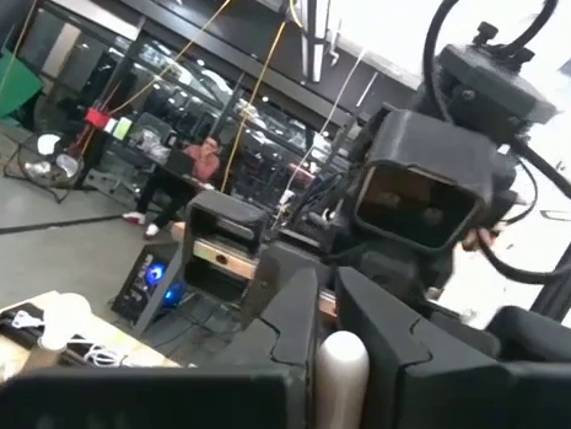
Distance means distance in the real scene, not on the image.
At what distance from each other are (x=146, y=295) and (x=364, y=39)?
311.0cm

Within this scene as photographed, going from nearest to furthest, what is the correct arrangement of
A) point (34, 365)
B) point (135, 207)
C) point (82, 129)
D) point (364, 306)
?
point (364, 306) → point (34, 365) → point (82, 129) → point (135, 207)

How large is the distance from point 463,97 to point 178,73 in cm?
452.6

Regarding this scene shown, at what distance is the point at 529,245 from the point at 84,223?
461.0 cm

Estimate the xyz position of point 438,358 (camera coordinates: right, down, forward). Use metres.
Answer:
(0.023, 0.022, 0.060)

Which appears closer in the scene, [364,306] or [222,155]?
[364,306]

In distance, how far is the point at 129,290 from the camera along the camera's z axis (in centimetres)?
253.3

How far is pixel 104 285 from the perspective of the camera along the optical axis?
9.736 ft

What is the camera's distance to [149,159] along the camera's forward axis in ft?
14.400

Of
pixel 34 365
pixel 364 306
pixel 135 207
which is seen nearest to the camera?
pixel 364 306

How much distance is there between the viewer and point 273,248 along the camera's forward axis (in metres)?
0.176

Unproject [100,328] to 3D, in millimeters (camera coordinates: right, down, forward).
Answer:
(-370, 228, 794)

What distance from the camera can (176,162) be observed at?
4.318 meters

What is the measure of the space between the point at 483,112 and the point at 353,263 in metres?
0.103

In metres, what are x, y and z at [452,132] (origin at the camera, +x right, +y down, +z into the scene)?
(0.072, -0.036, 0.170)

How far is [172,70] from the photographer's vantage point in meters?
4.299

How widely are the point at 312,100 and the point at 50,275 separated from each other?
295.2 cm

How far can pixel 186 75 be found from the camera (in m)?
4.299

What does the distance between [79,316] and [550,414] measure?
0.613 metres

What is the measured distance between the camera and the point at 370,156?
6.33 inches

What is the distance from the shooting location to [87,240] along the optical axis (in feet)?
11.696

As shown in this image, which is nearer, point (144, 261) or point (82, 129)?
point (144, 261)

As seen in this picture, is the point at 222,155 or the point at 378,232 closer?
the point at 378,232
